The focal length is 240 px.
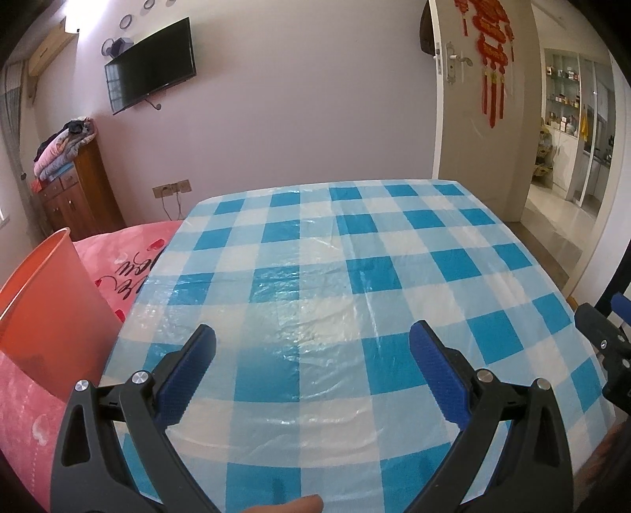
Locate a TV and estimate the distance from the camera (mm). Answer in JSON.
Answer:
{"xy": [150, 79], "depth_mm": 922}

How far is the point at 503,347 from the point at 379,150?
1.396 meters

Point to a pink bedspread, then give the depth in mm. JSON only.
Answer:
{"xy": [130, 253], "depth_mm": 562}

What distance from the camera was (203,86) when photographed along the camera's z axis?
1071 mm

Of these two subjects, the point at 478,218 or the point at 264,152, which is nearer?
the point at 478,218

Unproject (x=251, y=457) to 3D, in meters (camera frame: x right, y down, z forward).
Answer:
(-0.046, 0.151, 0.132)

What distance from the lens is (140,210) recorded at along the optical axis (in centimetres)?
160.5

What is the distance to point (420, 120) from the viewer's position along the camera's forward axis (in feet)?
3.897

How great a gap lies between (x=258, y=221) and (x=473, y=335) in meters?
0.350

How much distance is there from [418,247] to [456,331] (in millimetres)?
136

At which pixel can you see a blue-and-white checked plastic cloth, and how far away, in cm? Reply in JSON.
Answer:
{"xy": [316, 276], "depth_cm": 28.1}

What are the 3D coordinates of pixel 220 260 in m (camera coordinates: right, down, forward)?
(-0.128, 0.003, 0.323)

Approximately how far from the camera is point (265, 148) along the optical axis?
4.425ft

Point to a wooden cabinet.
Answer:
(75, 197)

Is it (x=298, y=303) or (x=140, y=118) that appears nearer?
(x=298, y=303)

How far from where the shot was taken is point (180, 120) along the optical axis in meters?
1.197

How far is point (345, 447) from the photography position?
0.448 ft

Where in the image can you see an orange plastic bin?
[47, 316]

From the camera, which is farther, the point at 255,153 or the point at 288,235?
the point at 255,153

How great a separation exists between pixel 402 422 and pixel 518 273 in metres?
0.255

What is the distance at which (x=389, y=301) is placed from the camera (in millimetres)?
241

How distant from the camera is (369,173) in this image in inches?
56.28
